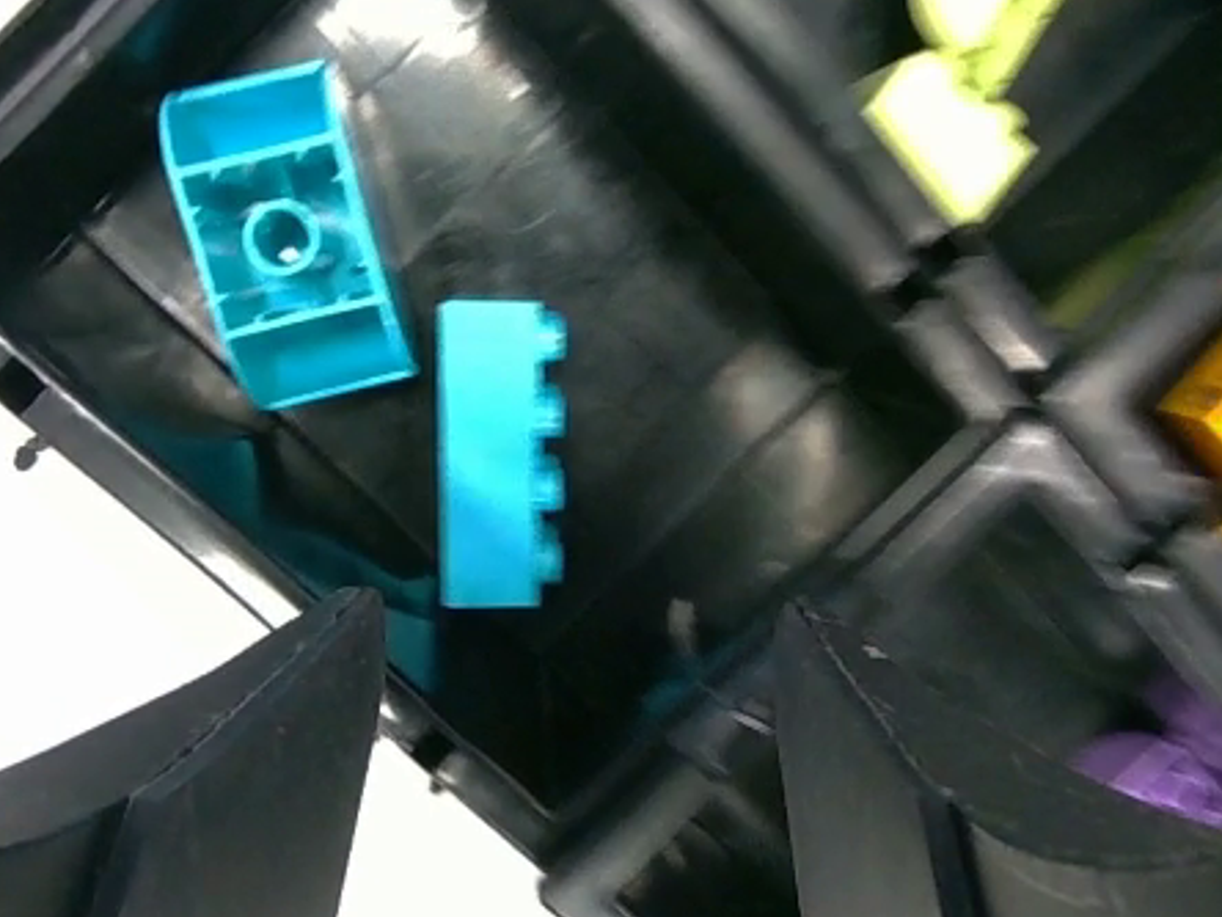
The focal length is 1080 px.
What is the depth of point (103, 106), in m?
0.201
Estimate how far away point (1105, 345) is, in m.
0.177
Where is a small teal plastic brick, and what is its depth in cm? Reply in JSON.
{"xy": [257, 161], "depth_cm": 19.2}
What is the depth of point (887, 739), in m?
0.092
